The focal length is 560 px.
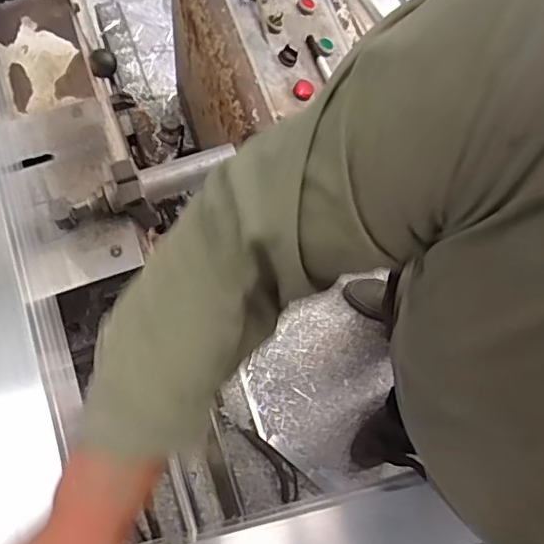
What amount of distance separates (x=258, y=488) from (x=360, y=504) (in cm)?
56.2

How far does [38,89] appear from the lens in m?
0.715

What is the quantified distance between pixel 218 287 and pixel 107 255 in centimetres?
31.5

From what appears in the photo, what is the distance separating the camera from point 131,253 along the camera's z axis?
63.0cm

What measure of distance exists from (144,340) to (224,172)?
0.119 meters

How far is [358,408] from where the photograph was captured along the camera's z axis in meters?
1.444

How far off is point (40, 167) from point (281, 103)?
0.337m

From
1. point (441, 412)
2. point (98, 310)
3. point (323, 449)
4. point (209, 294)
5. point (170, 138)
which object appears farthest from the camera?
point (323, 449)

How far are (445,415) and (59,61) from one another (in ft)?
2.100

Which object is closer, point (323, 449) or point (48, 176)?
point (48, 176)

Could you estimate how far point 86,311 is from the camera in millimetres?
844

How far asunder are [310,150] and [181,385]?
6.78 inches

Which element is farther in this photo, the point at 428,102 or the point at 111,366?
the point at 111,366

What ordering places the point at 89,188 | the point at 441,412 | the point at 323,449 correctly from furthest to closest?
the point at 323,449 → the point at 89,188 → the point at 441,412

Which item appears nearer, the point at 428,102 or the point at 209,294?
the point at 428,102

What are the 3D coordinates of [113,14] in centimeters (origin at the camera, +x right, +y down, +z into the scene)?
(-37.0, -60.1, 131.1)

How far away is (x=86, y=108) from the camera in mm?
685

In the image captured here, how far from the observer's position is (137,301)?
0.370m

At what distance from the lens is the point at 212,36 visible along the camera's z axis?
81.6cm

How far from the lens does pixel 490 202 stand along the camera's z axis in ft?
0.722

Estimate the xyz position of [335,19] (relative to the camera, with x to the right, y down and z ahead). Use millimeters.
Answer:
(104, -415, 922)

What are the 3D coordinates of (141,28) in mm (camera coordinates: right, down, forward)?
(-419, -781, 1800)

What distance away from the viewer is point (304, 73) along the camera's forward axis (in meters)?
0.839
